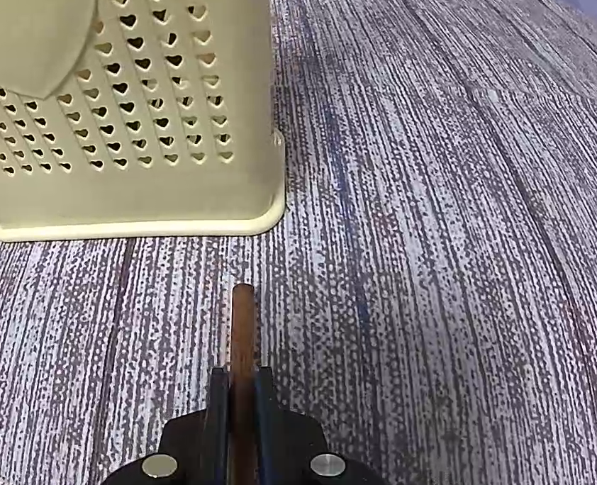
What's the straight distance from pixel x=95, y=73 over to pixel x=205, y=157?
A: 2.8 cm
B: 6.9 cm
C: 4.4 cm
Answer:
C
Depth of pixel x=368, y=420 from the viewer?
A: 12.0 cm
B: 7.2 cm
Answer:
A
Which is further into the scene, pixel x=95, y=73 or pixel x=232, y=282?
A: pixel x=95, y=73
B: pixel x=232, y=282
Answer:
B
